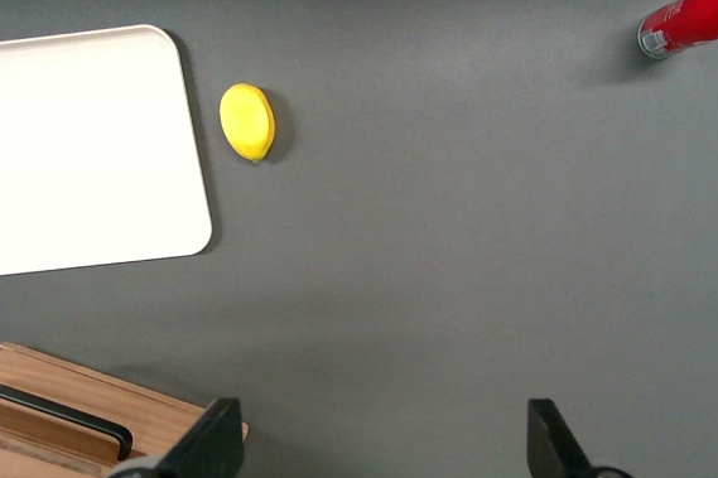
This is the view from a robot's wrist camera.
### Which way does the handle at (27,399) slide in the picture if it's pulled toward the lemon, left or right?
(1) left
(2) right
2

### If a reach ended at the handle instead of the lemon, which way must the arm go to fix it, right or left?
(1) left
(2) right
2

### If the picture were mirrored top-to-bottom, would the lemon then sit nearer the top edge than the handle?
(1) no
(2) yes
1

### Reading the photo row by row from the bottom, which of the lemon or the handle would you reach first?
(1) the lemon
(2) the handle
2

